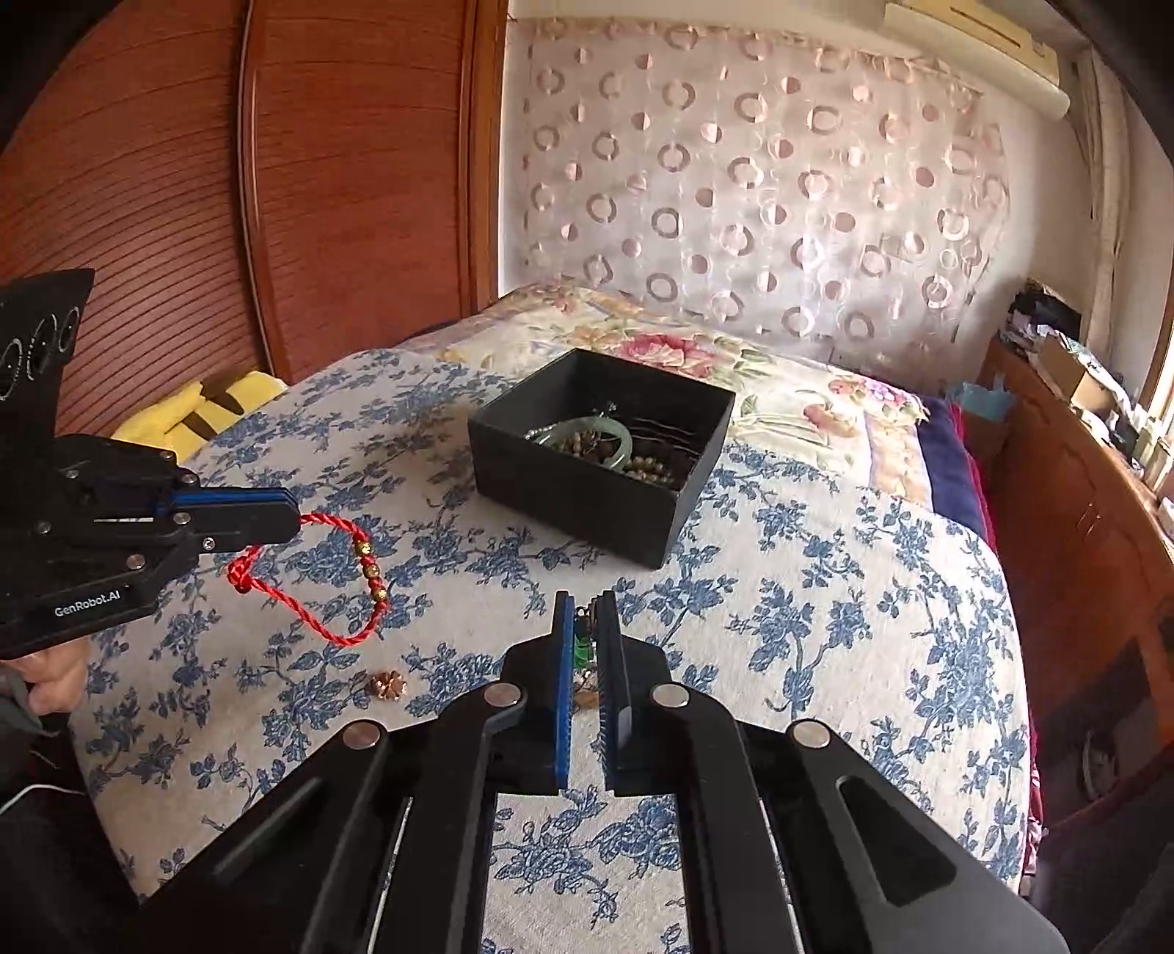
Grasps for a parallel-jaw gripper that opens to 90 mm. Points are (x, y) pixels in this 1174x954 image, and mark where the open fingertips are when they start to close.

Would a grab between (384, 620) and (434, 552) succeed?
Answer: No

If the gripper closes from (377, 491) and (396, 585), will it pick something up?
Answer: No

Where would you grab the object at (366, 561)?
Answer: [[329, 594], [379, 532]]

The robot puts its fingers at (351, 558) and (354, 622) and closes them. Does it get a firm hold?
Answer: No

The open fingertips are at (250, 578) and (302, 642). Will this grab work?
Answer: Yes

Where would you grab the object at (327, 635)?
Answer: [[259, 575], [307, 632]]

